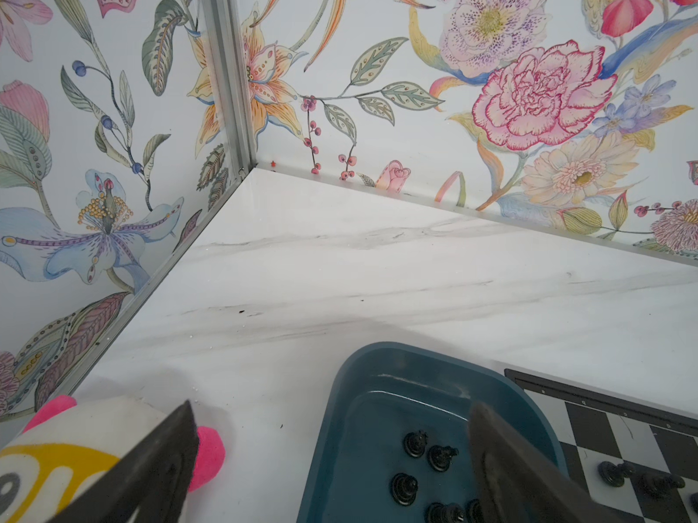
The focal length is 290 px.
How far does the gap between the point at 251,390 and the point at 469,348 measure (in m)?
0.232

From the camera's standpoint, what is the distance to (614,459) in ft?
0.853

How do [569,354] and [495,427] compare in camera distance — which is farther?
[569,354]

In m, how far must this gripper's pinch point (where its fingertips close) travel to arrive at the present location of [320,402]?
0.198

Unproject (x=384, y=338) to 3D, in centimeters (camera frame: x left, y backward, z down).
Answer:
(-3.8, -32.9, 7.9)

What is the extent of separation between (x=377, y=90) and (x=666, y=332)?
1.545 ft

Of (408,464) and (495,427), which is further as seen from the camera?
(408,464)

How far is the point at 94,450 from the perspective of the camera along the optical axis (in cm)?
17.0

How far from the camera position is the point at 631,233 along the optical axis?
506 millimetres

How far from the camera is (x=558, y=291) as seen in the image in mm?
401

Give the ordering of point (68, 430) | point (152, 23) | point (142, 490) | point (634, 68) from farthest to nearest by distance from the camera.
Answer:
point (634, 68) > point (152, 23) > point (68, 430) > point (142, 490)

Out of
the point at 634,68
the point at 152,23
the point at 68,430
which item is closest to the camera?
the point at 68,430

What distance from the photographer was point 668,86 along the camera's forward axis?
37.9 centimetres

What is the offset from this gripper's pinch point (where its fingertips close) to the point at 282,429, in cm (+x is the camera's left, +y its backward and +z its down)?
(5.3, -16.4, 8.9)

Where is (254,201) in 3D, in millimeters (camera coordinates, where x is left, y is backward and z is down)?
(149, -452, -89)

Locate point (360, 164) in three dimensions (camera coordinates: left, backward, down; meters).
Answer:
(-0.019, -0.521, -0.162)

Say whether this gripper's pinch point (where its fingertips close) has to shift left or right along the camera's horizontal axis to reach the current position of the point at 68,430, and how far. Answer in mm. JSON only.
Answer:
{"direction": "left", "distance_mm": 168}

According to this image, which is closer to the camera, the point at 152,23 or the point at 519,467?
the point at 519,467

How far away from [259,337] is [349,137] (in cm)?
34.2

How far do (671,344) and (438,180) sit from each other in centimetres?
34.5

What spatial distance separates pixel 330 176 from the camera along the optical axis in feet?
1.800

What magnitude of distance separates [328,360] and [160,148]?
1.075 ft

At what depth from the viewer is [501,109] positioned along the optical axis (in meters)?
0.426

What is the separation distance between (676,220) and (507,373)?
43.0 cm

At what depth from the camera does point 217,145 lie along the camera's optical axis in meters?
0.482

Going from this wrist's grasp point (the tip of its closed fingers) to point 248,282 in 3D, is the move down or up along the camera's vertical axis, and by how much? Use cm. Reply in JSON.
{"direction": "up", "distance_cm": 2.5}

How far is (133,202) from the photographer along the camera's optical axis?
345 mm
